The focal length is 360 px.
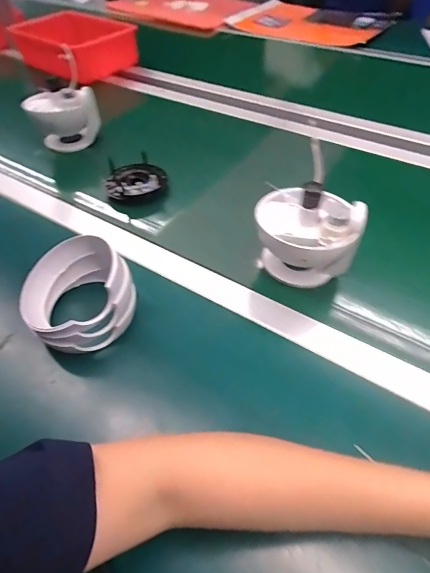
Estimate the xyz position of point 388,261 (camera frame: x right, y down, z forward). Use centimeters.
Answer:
(38.9, -5.7, 80.8)

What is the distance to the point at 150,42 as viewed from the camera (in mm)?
931

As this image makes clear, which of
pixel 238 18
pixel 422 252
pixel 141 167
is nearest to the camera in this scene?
pixel 141 167

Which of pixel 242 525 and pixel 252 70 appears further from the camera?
pixel 252 70

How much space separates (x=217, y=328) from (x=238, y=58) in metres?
1.237

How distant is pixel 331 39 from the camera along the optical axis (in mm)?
1430

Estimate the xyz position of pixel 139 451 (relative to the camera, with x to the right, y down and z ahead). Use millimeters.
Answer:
(-48, 106, 231)

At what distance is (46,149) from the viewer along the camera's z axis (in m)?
0.694

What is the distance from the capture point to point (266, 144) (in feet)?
2.096

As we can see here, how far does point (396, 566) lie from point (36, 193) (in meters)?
0.875

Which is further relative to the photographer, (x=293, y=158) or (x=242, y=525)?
(x=293, y=158)

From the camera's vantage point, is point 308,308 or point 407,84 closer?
point 308,308

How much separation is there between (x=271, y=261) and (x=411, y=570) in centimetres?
32.9

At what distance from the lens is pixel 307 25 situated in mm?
1306

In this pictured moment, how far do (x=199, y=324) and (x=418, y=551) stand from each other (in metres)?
0.279

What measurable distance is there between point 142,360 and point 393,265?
25.10 inches

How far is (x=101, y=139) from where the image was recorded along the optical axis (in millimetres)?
711

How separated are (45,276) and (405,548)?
17.06 inches

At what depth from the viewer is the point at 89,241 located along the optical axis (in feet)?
1.364

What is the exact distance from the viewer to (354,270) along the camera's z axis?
0.839m

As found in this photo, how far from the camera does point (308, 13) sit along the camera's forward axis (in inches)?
50.01

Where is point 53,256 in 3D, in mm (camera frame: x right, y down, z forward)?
(-187, -35, 417)

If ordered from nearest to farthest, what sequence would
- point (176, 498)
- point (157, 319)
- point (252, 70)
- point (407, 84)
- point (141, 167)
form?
point (176, 498) → point (157, 319) → point (141, 167) → point (407, 84) → point (252, 70)
